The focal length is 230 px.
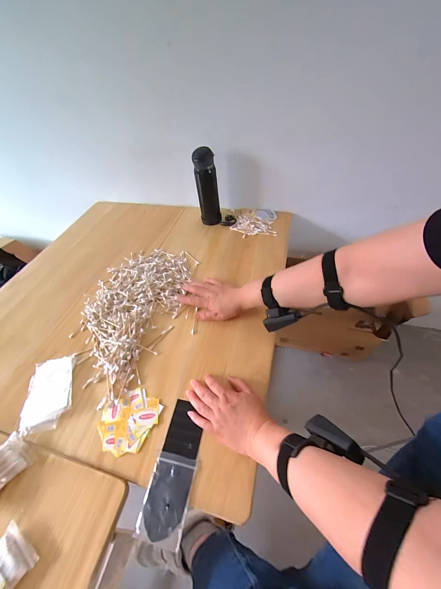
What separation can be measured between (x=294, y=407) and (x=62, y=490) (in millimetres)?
779

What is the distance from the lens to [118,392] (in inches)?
17.72

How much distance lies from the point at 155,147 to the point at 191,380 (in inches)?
28.14

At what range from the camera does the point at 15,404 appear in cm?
46.3

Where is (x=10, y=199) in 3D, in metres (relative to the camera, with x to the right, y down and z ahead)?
(-1.043, -0.473, 1.160)

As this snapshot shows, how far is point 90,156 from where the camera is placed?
35.77 inches

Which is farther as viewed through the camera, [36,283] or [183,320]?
[36,283]

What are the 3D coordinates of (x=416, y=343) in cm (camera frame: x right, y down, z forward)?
(86.6, 21.4, 103.4)

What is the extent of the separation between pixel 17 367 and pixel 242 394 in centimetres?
48.8

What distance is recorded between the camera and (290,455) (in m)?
0.280

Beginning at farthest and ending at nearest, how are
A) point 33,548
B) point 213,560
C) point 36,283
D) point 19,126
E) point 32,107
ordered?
point 19,126 → point 32,107 → point 36,283 → point 213,560 → point 33,548

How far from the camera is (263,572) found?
0.303 metres

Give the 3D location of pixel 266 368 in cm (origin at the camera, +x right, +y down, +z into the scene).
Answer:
(9.0, 14.6, 46.0)

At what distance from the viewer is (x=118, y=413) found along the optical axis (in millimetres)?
427

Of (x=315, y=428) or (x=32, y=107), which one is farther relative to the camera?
(x=32, y=107)

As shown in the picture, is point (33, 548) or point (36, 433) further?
point (36, 433)

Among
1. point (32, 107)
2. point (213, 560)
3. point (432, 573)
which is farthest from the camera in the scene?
point (32, 107)

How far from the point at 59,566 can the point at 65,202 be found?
1.323 metres

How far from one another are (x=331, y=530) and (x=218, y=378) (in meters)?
0.266

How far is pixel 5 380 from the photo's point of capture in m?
0.491

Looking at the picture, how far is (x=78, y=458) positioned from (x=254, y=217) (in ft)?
2.461

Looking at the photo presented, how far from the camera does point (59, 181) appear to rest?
3.493 feet

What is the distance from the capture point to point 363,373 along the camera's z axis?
3.058 ft
